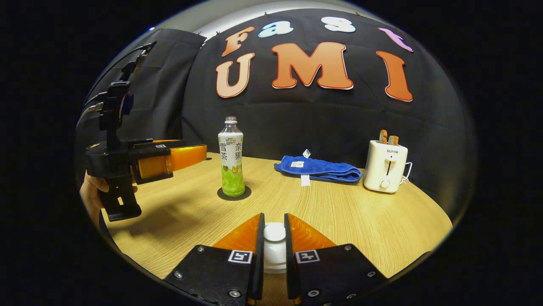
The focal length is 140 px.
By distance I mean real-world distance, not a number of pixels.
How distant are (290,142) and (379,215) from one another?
1.628 ft

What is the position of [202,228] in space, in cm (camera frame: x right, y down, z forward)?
(-12.9, 14.9, 19.1)

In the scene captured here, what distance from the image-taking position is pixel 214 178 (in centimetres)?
43.5

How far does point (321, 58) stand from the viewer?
42.4 centimetres

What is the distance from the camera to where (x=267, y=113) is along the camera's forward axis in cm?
61.8

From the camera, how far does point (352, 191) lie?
0.33m

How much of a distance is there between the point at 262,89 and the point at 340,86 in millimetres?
366

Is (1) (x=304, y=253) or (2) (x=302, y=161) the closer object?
(1) (x=304, y=253)

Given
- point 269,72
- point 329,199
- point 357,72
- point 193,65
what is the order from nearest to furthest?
point 329,199, point 357,72, point 269,72, point 193,65

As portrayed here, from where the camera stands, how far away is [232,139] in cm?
27.9

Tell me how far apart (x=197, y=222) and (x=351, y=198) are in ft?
1.20

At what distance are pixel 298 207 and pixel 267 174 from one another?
230 millimetres

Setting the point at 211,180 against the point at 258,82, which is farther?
the point at 258,82

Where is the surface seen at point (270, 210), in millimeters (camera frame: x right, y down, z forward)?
(-5, 131, 269)

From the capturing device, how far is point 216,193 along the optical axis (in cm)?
33.3

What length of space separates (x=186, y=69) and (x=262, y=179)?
1.21 meters

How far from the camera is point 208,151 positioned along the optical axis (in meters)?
0.84

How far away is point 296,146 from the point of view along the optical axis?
613 millimetres

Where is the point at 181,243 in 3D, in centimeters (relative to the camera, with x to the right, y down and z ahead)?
(-14.9, 16.1, 13.7)

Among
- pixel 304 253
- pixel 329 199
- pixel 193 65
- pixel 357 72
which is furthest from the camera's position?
pixel 193 65

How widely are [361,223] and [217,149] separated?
820mm

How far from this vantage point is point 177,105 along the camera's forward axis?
30.67 inches

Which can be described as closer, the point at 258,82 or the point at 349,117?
the point at 349,117
